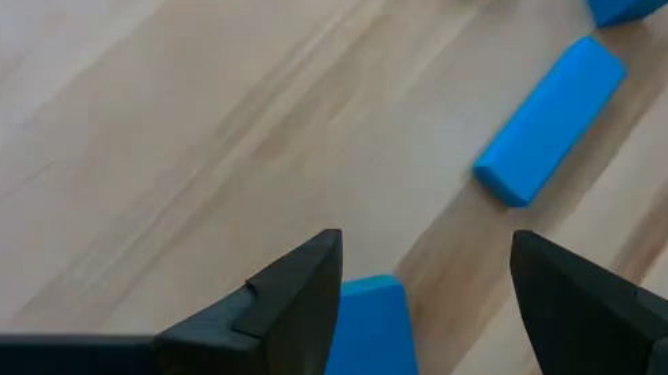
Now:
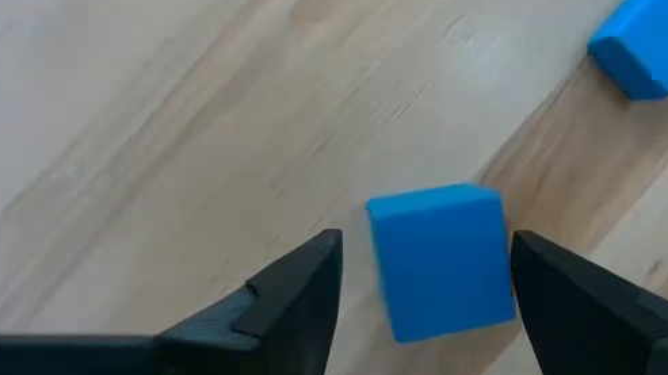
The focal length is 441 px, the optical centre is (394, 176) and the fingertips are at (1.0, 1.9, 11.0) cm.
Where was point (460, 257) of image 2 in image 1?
[375, 331]
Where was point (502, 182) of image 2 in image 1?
[413, 273]
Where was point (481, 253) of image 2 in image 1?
[396, 327]
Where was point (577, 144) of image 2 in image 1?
[469, 242]
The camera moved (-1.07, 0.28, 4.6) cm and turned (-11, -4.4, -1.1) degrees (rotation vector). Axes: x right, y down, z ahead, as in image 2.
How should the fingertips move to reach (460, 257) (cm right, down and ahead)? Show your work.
In image 1: (375, 331)
Lens distortion: small
Corrected for the turn = (375, 331) rotated by (11, 4.4, 1.1) degrees = (407, 241)
Parallax in x = 407 − 460 = -53 px
Pixels from centre = 407 − 394 = 13 px
Depth = (focal length × move right − pixels from centre × move ahead) / parallax = (441 × (-1.07) − 13 × 4.6) / (-53) = (-471.87 − 59.8) / (-53) = -531.67 / (-53) = 10.0 cm
Right of the camera = (x − centre x) × depth / focal length = (460 − 394) × 10.0 / 441 = 1.5 cm
Down from the camera = (y − centre y) × depth / focal length = (257 − 176) × 10.0 / 441 = 1.8 cm
From the fingertips = (right, down, depth) − fingertips = (1.5, 1.8, 10.0) − (1.0, 1.9, 11.0) = (0.5, -0.1, -1.0) cm
Would the fingertips close on that exact spot? yes
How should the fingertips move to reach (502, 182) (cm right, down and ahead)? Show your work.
In image 1: (413, 273)
Lens distortion: small
Corrected for the turn = (413, 273) rotated by (11, 4.4, 1.1) degrees = (445, 188)
Parallax in x = 445 − 502 = -57 px
Pixels from centre = 445 − 394 = 51 px
Depth = (focal length × move right − pixels from centre × move ahead) / parallax = (441 × (-1.07) − 51 × 4.6) / (-57) = (-471.87 − 234.6) / (-57) = -706.47 / (-57) = 12.4 cm
Right of the camera = (x − centre x) × depth / focal length = (502 − 394) × 12.4 / 441 = 3.0 cm
Down from the camera = (y − centre y) × depth / focal length = (182 − 176) × 12.4 / 441 = 0.2 cm
From the fingertips = (right, down, depth) − fingertips = (3.0, 0.2, 12.4) − (1.0, 1.9, 11.0) = (2.0, -1.7, 1.4) cm
Would the fingertips close on that exact spot? no
